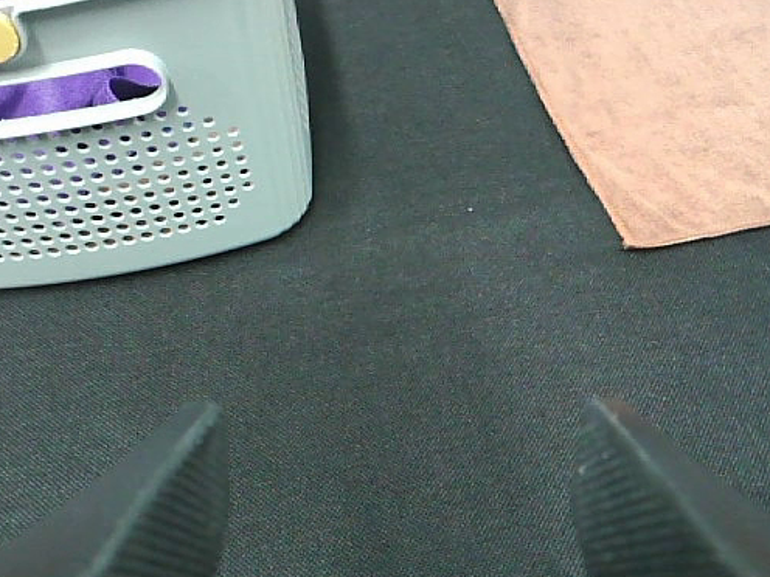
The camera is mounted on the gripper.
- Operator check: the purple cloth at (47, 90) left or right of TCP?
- left
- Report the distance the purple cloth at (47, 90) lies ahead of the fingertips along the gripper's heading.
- 27.5 cm
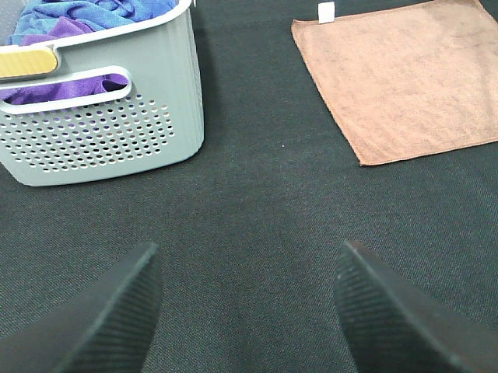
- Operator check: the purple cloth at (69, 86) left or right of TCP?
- left
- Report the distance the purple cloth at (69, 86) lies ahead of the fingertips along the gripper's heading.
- 27.5 cm
